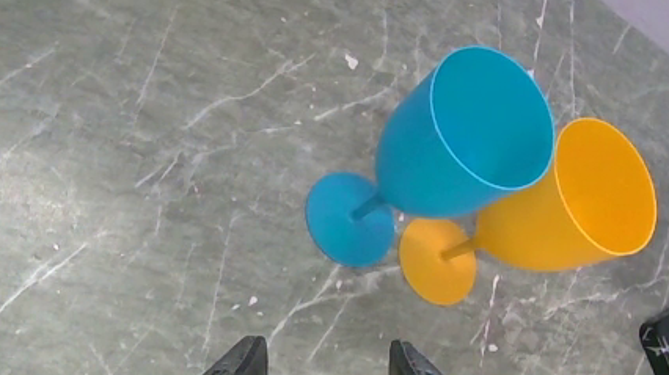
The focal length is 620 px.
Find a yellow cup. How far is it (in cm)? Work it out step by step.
Pixel: (591, 211)
Endpoints: (525, 267), (637, 152)
Apparent span = √((637 - 525)² + (267 - 152)²) = 161 px
Actual span ≈ 9.7 cm
Distance from the camera = focal length · actual span / apparent span = 620 · 9.7 / 161 = 37.4 cm
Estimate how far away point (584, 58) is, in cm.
64.9
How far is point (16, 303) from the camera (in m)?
0.345
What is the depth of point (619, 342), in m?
0.567
